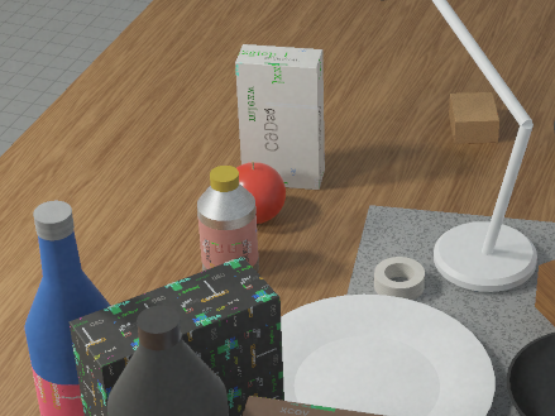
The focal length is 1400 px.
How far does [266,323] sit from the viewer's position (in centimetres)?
112.3

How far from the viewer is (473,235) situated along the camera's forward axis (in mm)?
1518

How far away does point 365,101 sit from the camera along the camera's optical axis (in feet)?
5.846

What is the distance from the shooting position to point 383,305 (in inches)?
56.56

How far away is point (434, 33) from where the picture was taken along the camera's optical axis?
6.291 feet

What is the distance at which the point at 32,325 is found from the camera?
1.150 m

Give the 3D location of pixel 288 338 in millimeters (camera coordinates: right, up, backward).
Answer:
(11, -131, -1404)

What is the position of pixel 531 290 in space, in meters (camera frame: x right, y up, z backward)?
(0.268, -0.087, -1.469)

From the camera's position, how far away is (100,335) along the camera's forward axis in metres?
1.085

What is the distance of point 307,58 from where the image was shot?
1.548 metres

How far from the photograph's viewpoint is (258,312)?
3.650 ft

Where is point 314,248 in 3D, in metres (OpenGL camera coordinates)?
(0.040, -0.045, -1.542)
